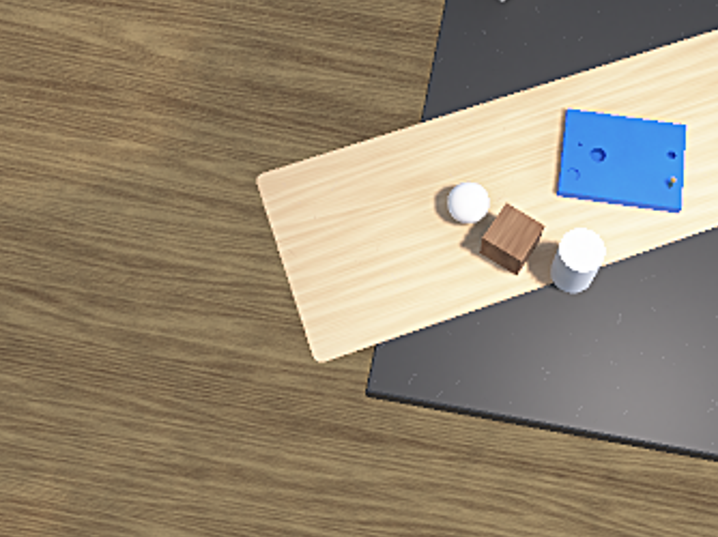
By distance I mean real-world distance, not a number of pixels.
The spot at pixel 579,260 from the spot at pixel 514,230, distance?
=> Roughly 7.4 centimeters
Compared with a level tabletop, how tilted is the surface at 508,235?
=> Roughly 1°
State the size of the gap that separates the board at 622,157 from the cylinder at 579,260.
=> Roughly 6.0 centimeters
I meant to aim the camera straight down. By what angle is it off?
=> Roughly 19°
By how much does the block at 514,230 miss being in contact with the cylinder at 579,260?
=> Roughly 2.3 centimeters
